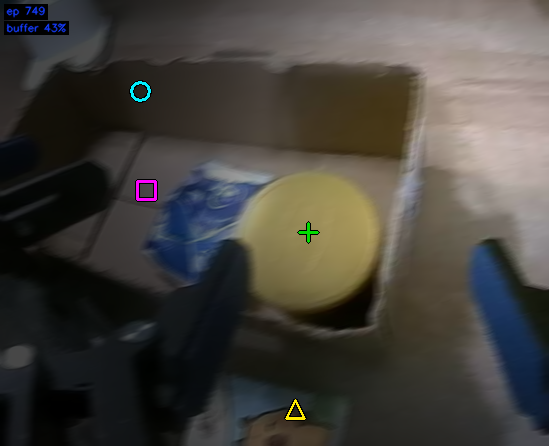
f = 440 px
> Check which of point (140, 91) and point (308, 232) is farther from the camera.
Point (140, 91)
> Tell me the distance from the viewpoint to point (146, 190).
~28cm
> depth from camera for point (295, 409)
~17cm
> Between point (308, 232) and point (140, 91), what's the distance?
~17cm
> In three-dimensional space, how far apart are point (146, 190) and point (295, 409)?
~17cm
